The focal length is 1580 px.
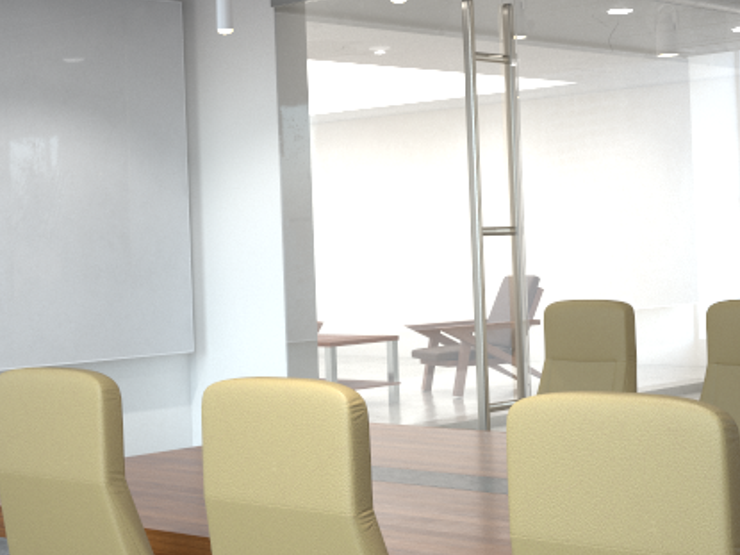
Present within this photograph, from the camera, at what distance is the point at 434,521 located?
4.48 metres

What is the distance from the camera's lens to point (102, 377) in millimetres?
3682

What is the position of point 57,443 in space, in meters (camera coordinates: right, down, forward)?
(-0.74, 0.39, 3.74)

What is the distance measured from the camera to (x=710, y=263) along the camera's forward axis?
848 centimetres

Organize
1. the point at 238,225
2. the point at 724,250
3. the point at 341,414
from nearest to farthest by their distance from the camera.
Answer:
1. the point at 341,414
2. the point at 724,250
3. the point at 238,225

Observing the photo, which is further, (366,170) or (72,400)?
(366,170)

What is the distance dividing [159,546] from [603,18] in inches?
207

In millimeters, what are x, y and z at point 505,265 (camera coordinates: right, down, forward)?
(794, -77, 9380)

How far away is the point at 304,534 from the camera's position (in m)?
3.23

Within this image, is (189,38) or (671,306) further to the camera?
(189,38)

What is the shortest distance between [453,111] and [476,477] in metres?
4.60

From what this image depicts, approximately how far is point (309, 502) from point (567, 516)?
62cm

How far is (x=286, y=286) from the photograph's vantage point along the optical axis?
10.6 metres

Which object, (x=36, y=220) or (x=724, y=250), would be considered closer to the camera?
(x=724, y=250)

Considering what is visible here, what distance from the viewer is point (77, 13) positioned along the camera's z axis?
10.3 meters

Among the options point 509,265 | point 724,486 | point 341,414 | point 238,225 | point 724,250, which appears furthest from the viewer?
point 238,225

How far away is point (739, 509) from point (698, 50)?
20.3ft

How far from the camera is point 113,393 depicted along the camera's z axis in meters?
3.67

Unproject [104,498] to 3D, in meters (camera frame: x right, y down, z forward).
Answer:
(-0.61, 0.51, 3.65)

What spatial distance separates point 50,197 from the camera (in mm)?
10161

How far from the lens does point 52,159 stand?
10170 millimetres

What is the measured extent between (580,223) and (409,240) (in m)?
1.27

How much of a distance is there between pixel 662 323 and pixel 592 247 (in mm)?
602
